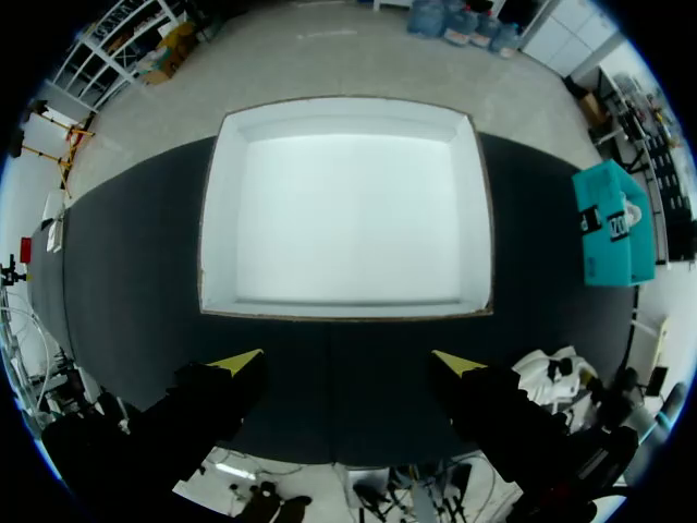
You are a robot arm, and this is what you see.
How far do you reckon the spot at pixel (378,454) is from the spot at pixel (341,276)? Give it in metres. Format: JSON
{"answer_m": 0.374}
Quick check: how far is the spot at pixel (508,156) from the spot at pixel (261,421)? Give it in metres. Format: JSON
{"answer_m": 0.726}
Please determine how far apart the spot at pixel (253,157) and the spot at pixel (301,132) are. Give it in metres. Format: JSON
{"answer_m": 0.096}
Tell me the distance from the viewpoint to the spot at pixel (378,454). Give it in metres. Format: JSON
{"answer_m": 0.351}
